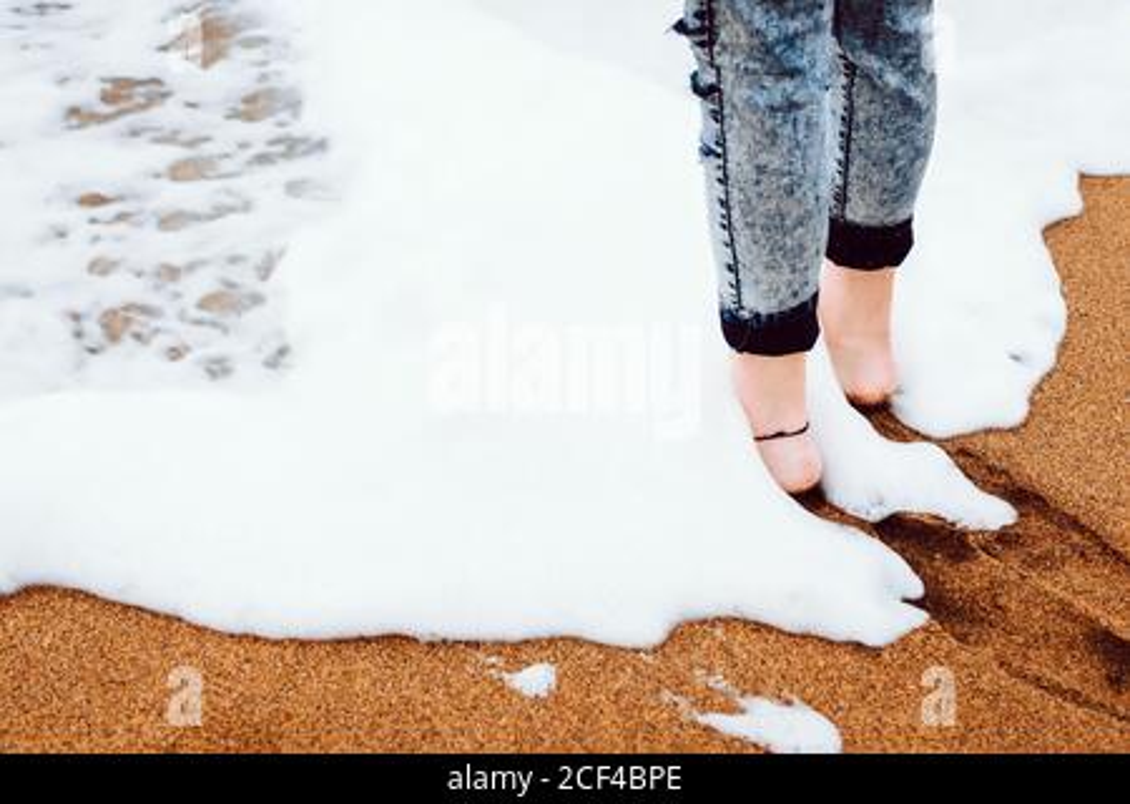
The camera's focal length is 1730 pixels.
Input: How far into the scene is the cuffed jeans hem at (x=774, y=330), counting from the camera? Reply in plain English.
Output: It's 2.24 meters away.
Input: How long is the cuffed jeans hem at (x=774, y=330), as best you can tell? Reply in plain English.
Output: Maybe 0.13 meters.
